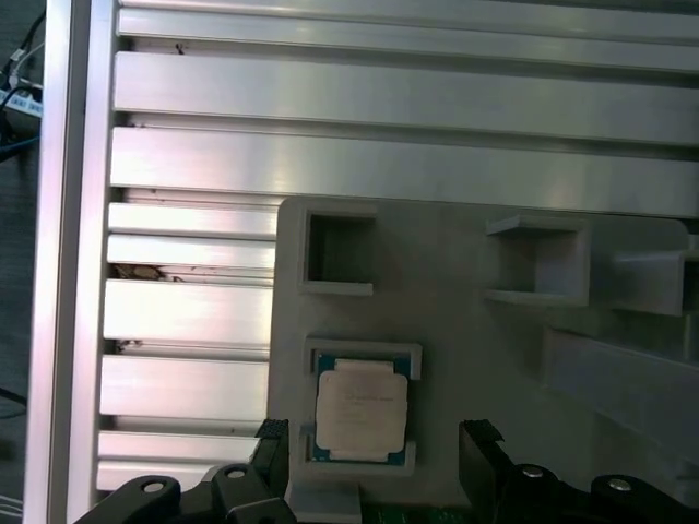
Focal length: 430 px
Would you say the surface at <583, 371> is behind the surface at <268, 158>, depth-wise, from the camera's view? no
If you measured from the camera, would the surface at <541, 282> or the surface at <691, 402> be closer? the surface at <691, 402>
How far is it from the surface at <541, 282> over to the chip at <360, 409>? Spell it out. eleven centimetres
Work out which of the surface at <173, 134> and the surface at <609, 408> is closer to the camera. the surface at <609, 408>
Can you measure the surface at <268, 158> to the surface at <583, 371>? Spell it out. eighteen centimetres
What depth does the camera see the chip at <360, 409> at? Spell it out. twenty-one centimetres
